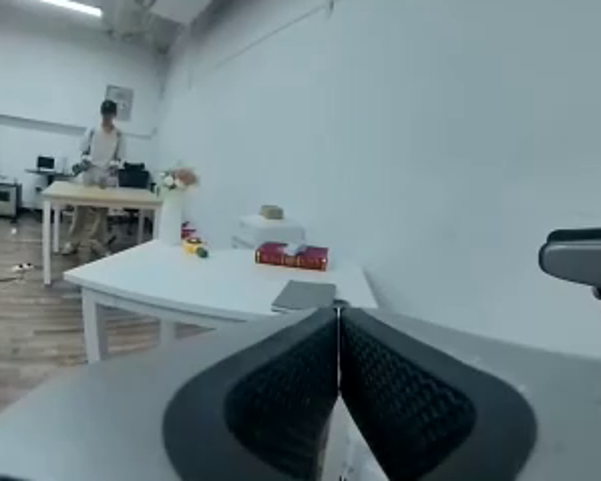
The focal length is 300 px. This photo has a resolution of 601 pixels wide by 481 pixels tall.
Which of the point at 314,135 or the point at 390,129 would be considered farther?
the point at 314,135

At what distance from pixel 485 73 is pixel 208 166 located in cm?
266.8

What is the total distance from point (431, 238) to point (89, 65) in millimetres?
6177

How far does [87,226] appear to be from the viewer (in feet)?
11.224

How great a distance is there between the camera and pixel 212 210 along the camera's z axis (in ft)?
9.420

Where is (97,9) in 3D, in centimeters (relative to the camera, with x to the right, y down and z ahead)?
(-290.7, -287.3, 297.9)

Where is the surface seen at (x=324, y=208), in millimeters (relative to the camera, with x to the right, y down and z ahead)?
(124, -165, 1589)

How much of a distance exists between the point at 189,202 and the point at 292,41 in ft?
7.438

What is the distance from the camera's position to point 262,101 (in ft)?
6.799

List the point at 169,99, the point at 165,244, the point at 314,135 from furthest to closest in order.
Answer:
the point at 169,99 → the point at 314,135 → the point at 165,244

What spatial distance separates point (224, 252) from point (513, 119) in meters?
1.230

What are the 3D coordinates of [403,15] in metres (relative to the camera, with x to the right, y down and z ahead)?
(0.452, -0.996, 1.057)

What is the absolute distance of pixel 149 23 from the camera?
13.002 ft

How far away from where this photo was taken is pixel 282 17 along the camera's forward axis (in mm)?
1838

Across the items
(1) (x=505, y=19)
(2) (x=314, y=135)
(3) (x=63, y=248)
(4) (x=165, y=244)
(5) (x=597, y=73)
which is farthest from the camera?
(3) (x=63, y=248)

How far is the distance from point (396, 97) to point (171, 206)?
1.091 metres

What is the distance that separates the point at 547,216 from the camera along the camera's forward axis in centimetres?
75.3

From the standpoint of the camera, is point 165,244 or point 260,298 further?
point 165,244

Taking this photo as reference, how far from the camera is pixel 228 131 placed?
8.401ft

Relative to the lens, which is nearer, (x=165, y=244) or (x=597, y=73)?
(x=597, y=73)

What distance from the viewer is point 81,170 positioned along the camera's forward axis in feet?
10.362

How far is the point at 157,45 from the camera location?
190.84 inches

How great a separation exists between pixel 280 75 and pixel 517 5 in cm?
154.8
